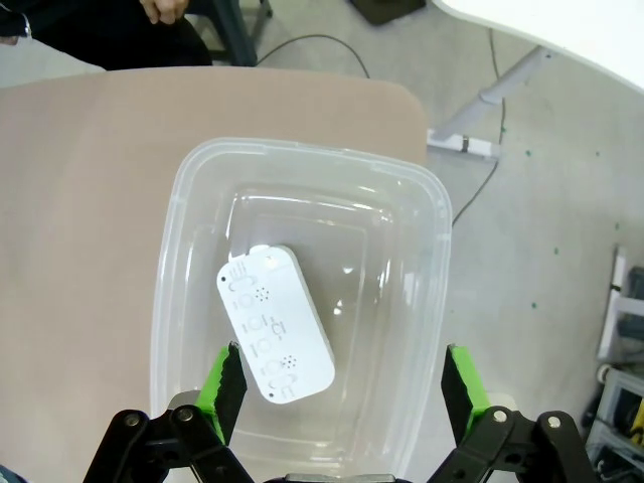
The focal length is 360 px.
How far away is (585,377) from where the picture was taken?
4.376 ft

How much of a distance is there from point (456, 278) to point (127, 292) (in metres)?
1.223

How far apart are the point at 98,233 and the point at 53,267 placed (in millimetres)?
79

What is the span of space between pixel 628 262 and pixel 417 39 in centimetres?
145.2

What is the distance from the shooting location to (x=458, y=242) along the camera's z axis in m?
1.334

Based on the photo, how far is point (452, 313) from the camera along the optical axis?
133.5 cm

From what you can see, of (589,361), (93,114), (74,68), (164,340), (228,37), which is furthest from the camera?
(589,361)

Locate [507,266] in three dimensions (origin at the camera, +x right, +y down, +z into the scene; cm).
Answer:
(74.3, 6.7, 134.1)

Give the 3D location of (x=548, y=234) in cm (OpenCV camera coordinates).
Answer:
(95.9, -6.2, 134.4)

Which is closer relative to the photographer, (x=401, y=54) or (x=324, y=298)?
(x=324, y=298)

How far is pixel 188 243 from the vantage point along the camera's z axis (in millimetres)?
275

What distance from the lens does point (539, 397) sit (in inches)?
52.31

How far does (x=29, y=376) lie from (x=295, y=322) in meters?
0.380

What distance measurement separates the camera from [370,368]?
1.184ft

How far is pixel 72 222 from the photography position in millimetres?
346

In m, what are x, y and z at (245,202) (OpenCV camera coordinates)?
(-0.077, -0.046, 0.353)

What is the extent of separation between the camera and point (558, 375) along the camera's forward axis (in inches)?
52.48

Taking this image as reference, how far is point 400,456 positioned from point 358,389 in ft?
0.320

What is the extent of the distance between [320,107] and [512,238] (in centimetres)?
125.5

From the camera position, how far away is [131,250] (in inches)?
13.75

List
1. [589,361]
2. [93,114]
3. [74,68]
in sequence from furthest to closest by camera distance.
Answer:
[589,361] > [74,68] > [93,114]

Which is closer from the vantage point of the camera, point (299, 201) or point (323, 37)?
point (299, 201)

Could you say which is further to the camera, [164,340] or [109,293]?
[109,293]
